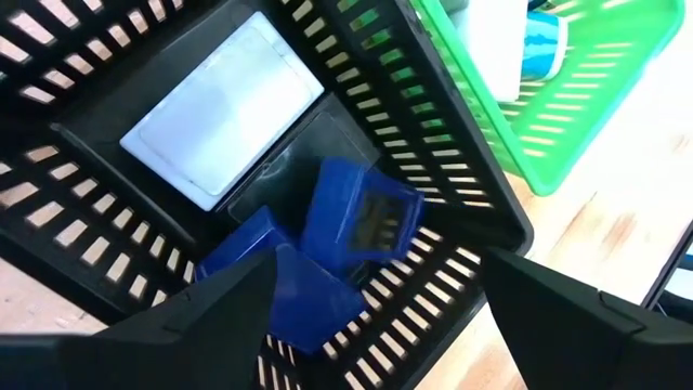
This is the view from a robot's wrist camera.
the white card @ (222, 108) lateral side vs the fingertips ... left
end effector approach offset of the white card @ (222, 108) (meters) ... 0.022
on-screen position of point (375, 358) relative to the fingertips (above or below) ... below
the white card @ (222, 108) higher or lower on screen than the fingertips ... higher
